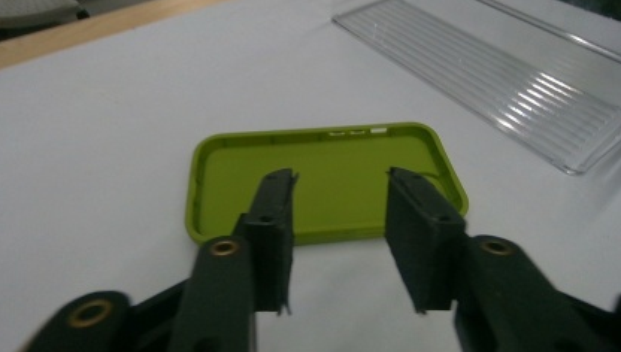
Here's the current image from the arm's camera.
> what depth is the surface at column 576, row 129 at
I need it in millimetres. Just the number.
230
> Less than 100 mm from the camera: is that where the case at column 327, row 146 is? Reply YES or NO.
NO
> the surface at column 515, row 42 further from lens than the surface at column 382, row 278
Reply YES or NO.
YES
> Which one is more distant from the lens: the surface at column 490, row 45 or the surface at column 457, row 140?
surface at column 490, row 45
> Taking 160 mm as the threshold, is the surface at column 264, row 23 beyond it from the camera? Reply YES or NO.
YES
